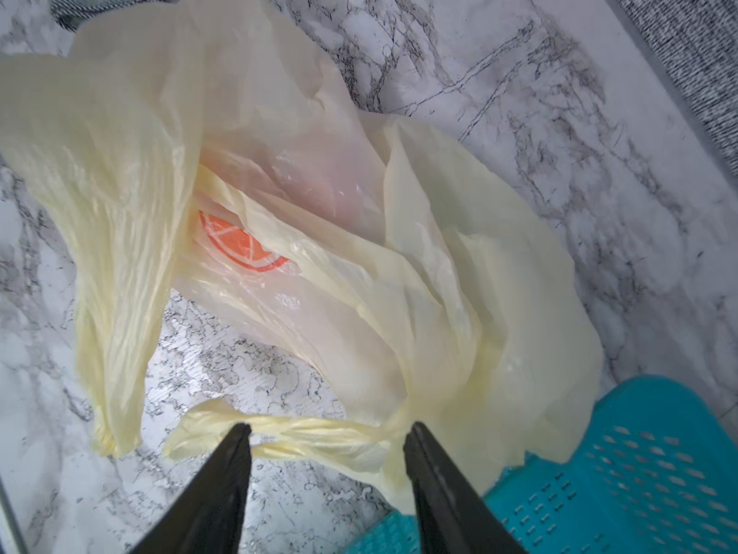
> How far in front of the tool tip does the turquoise perforated plastic basket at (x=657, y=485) sit along the tool axis, ignoring sideways offset?
(1) 0.3 inches
(2) 2.7 inches
(3) 1.4 inches
(4) 0.7 inches
(2)
> How far do you have to raise or lower the gripper, in its own frame, to point straight at the turquoise perforated plastic basket?
(1) down by 5.3 inches
(2) up by 5.3 inches
(1)
> Give the lateral move that would center the gripper on the turquoise perforated plastic basket.
(1) right by 9.0 inches
(2) left by 9.0 inches
(1)
